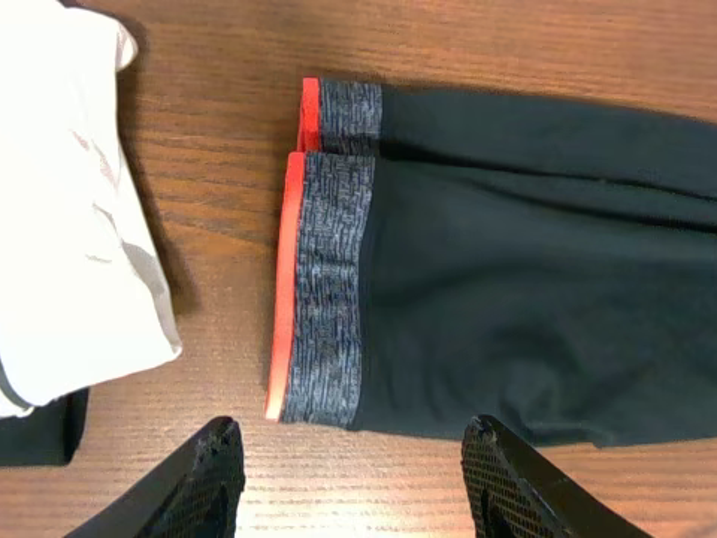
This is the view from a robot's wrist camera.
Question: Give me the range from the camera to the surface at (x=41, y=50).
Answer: 8.9 inches

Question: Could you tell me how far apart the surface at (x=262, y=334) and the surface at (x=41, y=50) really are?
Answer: 7.0 inches

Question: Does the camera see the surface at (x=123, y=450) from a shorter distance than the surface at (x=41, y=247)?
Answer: Nope

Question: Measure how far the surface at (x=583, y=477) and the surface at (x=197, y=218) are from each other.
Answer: 11.3 inches

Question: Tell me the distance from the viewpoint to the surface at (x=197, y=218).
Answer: 11.1 inches

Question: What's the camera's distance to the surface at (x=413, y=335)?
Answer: 10.5 inches

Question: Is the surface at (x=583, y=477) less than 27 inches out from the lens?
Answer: Yep

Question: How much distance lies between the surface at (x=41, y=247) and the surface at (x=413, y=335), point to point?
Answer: 7.3 inches

